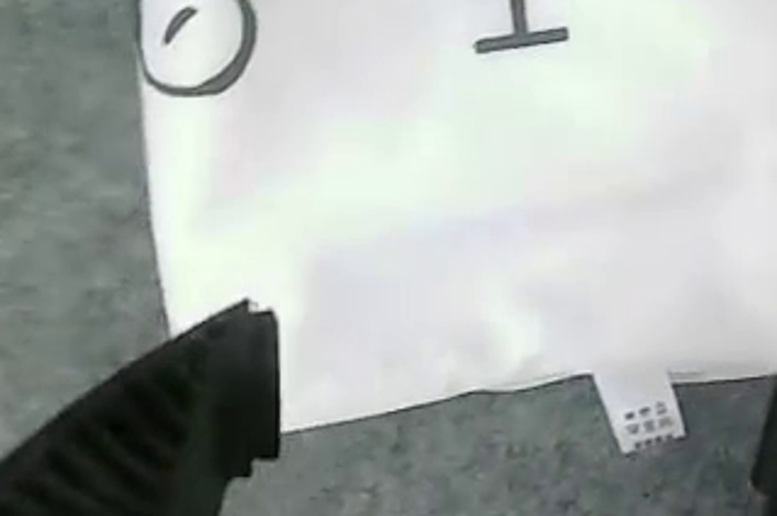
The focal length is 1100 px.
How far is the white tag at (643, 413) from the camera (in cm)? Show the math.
Real span ~ 1.6 cm
Edges: (629, 370), (654, 444)
Span in the image = sqrt((654 - 629)**2 + (444 - 370)**2) = 78 px
Depth = focal length * real span / span in the image = 1100 * 1.6 / 78 = 22.6 cm
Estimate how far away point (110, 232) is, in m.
0.244
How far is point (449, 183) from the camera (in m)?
0.219
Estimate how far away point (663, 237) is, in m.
0.220
